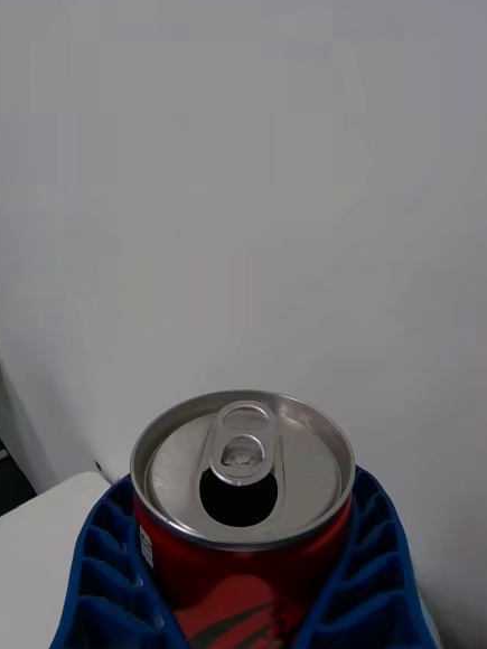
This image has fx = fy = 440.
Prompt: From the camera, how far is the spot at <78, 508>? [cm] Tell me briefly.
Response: 70.6 cm, roughly.

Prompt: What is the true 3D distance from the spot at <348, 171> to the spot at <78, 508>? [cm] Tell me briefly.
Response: Roughly 70.1 cm.

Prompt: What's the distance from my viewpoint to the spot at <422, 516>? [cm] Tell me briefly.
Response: Around 24.2 cm.

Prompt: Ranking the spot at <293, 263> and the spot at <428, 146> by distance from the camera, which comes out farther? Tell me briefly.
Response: I think the spot at <293, 263>.

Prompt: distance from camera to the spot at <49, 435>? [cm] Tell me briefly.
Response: I'd estimate 114.6 cm.

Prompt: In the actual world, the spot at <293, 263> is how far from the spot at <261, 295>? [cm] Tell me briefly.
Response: I'd say 4.0 cm.

